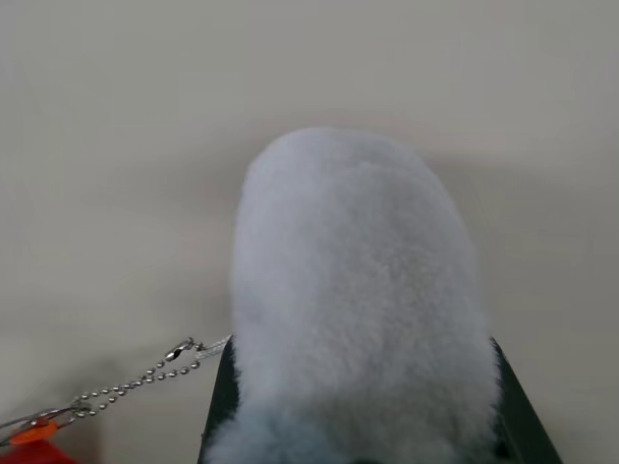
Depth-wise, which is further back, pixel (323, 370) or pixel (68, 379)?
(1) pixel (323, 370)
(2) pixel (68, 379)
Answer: 2
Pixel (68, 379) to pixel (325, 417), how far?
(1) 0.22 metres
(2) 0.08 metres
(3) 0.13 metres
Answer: 3
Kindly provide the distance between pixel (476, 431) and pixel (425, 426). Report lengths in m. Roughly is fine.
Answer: 0.01 metres.
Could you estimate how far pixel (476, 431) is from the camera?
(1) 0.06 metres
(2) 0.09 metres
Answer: 1
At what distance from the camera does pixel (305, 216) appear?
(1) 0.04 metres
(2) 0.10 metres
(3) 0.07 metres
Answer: 3
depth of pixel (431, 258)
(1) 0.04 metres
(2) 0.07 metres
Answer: 2
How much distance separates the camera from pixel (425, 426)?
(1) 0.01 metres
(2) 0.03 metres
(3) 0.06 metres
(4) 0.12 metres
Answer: 3
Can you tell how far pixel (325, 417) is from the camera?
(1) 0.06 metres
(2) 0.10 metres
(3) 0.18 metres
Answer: 1
